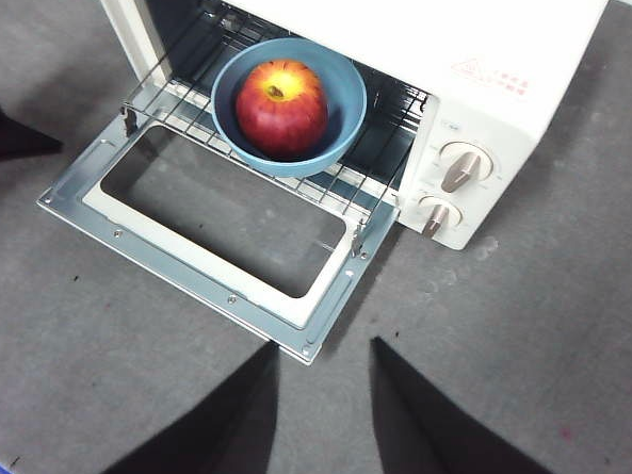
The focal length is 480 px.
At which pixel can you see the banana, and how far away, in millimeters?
I'd need a view that shows the banana, and this one doesn't.

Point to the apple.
[282, 108]

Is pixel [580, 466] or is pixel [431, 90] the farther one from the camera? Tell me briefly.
Farther: pixel [580, 466]

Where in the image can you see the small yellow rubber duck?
This image doesn't seem to have a small yellow rubber duck in it.

